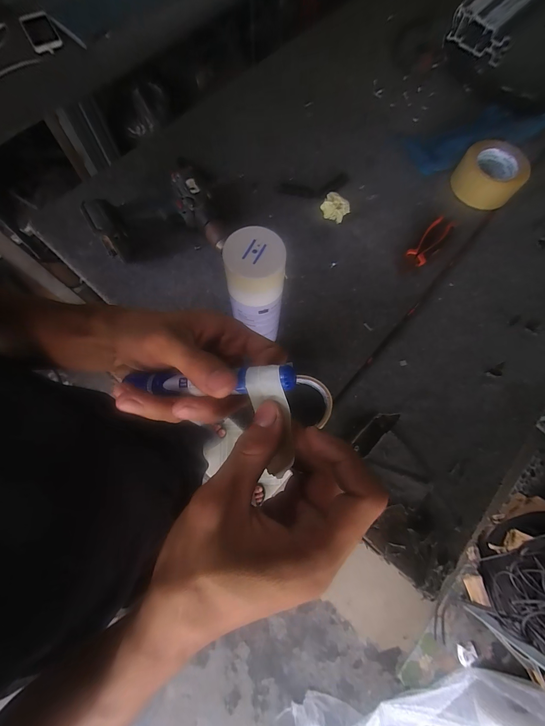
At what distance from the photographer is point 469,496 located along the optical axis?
0.42 metres

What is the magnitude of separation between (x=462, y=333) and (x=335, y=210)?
30.2 cm

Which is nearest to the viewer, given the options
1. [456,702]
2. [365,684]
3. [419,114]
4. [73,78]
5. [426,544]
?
[426,544]

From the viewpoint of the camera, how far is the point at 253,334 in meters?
0.22

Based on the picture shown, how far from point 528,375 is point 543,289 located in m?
0.17

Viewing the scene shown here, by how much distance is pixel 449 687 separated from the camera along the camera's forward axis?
1082 mm

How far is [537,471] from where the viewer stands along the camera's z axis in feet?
4.58

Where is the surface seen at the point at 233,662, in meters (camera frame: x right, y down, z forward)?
(-0.155, 1.192, 1.177)

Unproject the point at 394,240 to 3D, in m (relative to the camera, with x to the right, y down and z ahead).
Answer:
(0.218, -0.219, 0.529)

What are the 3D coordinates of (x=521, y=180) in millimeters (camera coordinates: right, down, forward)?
(440, -323, 524)

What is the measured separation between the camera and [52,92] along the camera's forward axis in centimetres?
85.2

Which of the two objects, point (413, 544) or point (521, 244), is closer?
point (413, 544)

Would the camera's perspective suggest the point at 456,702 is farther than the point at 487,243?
Yes

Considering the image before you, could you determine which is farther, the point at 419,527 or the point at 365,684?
the point at 365,684

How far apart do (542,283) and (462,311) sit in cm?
17.1

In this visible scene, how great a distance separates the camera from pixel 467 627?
1217mm

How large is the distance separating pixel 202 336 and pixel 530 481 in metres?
1.80

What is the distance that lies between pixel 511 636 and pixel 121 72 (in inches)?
82.97

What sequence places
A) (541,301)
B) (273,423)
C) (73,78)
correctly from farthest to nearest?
(73,78)
(541,301)
(273,423)

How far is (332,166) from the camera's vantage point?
57.6 centimetres

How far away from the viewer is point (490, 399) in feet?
1.51

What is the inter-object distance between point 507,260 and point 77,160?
1.26 metres

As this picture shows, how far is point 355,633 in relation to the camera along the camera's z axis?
1188mm
